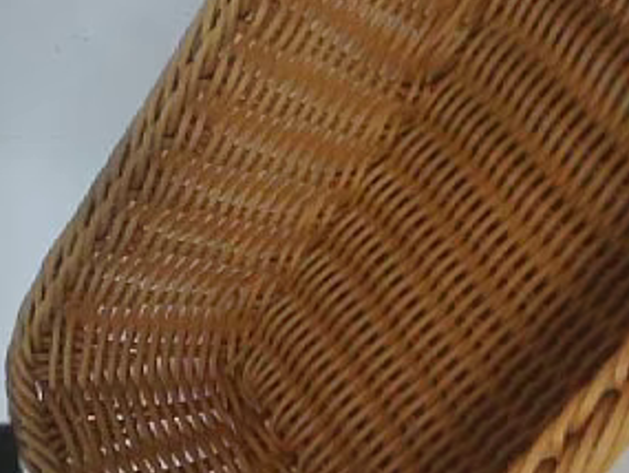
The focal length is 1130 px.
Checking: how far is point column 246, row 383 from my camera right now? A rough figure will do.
Roughly 0.42 meters
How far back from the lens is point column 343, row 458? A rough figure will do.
Roughly 0.39 meters
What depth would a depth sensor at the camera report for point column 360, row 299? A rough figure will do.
Roughly 0.39 meters
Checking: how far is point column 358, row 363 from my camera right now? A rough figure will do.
Roughly 0.39 meters
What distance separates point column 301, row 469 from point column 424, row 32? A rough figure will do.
Roughly 0.16 meters
